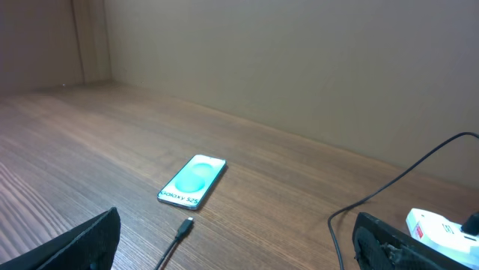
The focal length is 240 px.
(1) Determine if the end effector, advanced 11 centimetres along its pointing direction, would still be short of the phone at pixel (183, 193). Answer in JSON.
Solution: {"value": true}
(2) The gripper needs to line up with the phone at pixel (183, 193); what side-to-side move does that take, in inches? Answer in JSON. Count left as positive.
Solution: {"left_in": 3.4}
